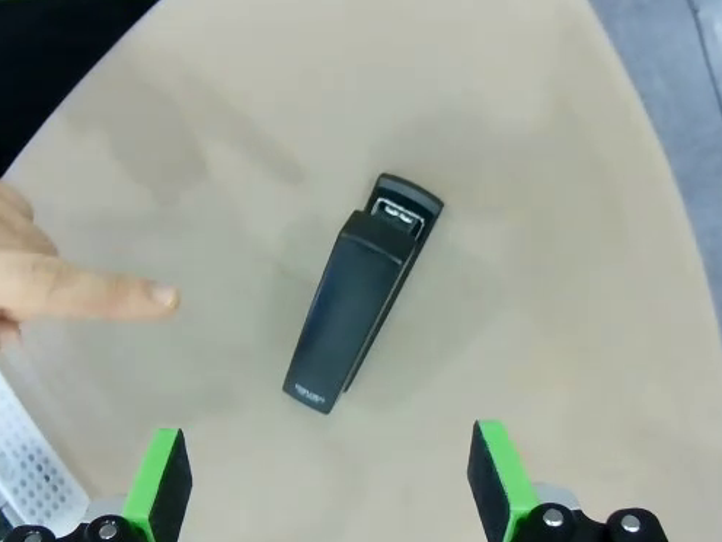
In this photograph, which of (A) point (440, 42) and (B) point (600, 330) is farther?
(B) point (600, 330)

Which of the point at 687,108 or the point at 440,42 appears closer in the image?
the point at 440,42

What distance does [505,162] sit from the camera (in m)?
0.226

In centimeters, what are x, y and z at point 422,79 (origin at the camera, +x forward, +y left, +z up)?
(22.3, -2.8, 8.4)

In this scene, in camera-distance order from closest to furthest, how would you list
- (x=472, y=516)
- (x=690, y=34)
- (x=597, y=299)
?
(x=597, y=299) < (x=472, y=516) < (x=690, y=34)

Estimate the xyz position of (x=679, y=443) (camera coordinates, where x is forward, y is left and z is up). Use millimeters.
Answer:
(249, -180, -94)

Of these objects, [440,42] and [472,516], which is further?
[472,516]

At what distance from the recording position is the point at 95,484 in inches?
16.19

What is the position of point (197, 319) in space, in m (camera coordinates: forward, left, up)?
(0.303, 0.097, -0.029)

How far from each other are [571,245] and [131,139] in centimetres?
23.6

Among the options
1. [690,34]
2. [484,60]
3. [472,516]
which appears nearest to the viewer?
[484,60]

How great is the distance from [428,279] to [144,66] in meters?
0.187

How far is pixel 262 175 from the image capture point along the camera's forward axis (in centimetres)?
25.9

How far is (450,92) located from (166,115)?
148mm

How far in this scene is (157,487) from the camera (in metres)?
0.105

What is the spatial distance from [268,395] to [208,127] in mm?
159

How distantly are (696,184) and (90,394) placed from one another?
115.1 cm

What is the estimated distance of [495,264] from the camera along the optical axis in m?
0.244

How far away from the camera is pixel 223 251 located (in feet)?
0.923

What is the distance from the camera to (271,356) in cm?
29.8

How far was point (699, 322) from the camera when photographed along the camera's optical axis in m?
0.224

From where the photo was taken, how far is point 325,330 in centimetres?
22.1

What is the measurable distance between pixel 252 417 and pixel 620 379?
0.218 m
